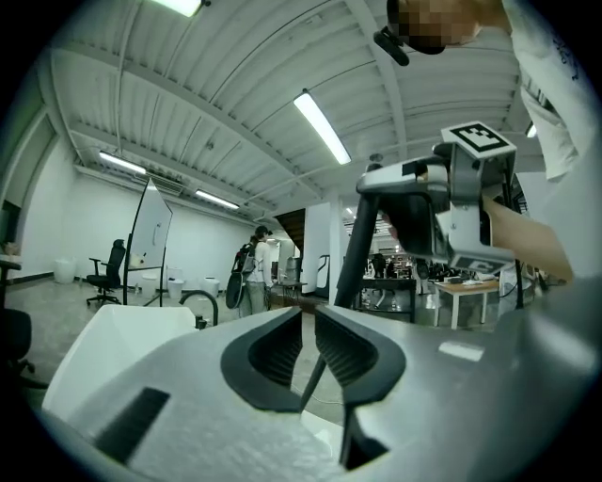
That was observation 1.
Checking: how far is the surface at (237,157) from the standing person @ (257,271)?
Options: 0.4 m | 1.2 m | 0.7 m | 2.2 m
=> 2.2 m
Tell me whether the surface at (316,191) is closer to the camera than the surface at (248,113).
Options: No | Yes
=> No
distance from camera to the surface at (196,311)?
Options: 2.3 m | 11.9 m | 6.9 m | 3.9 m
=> 2.3 m
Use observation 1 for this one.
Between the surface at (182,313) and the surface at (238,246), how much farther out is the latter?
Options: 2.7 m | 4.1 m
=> 4.1 m
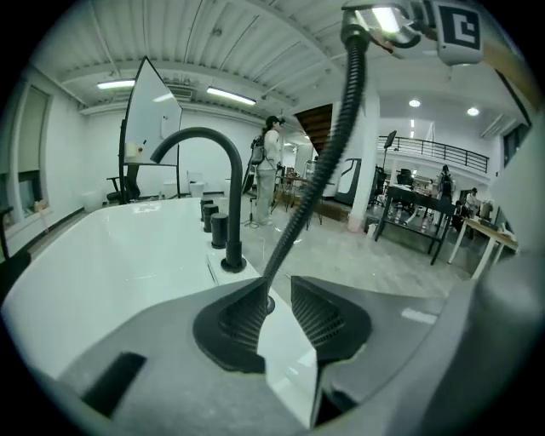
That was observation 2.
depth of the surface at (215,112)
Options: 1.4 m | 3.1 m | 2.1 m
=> 3.1 m
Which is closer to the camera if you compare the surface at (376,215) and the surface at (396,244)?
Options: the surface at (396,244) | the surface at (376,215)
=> the surface at (396,244)
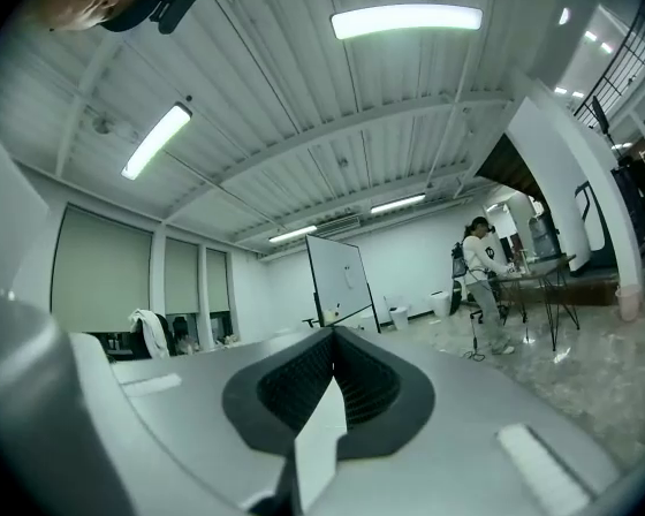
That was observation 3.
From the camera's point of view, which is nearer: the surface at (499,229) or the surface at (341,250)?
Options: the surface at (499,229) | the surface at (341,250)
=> the surface at (341,250)
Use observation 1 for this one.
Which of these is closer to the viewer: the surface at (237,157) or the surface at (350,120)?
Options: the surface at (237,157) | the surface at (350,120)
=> the surface at (350,120)
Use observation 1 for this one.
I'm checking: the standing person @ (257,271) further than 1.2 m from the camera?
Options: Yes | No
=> Yes
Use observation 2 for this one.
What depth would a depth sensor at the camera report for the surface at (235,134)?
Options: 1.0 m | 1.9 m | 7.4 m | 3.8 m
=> 3.8 m
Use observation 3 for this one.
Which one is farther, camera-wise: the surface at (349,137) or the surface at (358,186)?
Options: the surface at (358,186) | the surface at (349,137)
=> the surface at (358,186)
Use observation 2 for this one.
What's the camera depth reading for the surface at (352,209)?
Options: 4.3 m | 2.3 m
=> 2.3 m
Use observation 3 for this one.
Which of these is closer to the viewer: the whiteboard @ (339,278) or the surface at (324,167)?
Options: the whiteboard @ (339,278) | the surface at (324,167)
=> the whiteboard @ (339,278)
